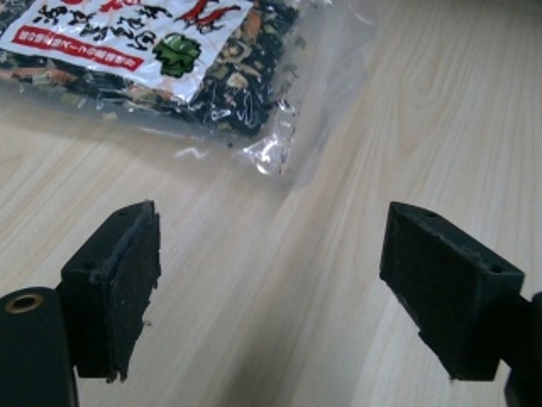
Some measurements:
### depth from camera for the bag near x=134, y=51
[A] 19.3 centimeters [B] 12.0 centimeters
A

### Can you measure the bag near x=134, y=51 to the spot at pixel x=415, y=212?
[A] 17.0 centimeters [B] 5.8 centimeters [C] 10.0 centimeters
A

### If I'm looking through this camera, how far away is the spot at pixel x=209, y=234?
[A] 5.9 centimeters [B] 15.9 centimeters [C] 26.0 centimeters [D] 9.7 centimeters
B

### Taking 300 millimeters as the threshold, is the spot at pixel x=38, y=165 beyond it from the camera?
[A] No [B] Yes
A

